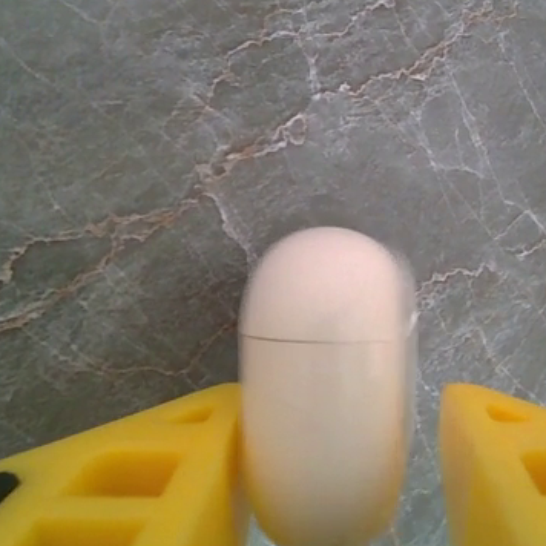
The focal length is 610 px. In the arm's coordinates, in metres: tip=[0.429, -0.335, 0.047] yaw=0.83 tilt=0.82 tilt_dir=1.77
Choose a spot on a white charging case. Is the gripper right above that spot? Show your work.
White charging case: pixel (325, 390)
Where the gripper would land: (348, 413)
Gap right in the image ≈ -0.010 m
Gap up in the image ≈ 0.005 m
Image right, in the arm's axes = (cos(yaw), sin(yaw)) = (cos(0.83), sin(0.83)) = (0.675, 0.738)
Image up, in the arm's axes = (-sin(yaw), cos(yaw)) = (-0.738, 0.675)
Move = gap right * image right + gap up * image up = -0.010 * (0.675, 0.738) + 0.005 * (-0.738, 0.675) = (-0.010, -0.004) m
Target = tip + move = (0.429, -0.335) + (-0.010, -0.004) = (0.419, -0.339) m
Distance to move = sqrt((-0.010)^2 + (-0.004)^2) = 0.011 m
Lined up (within 0.02 m)? 0.011 < 0.02, so yes
